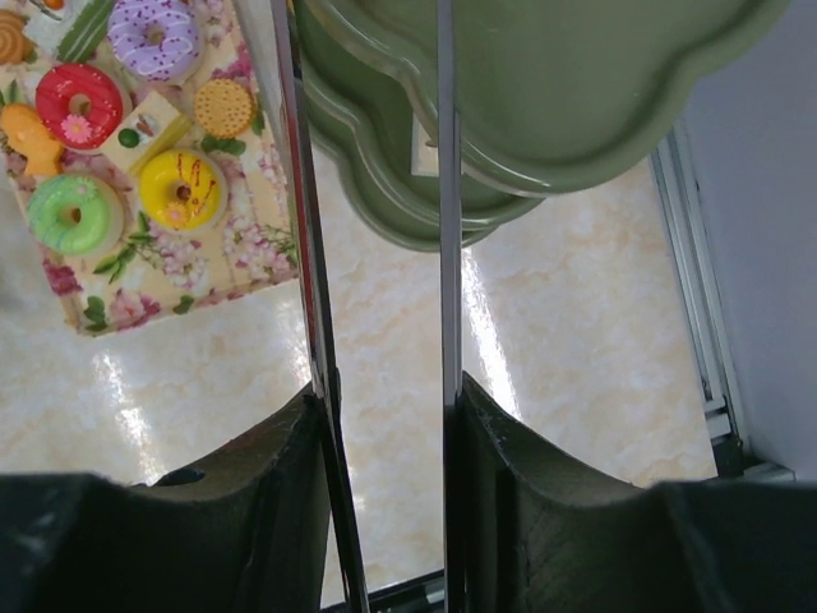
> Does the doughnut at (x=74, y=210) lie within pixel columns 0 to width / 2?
yes
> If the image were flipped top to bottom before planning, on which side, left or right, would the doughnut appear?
left
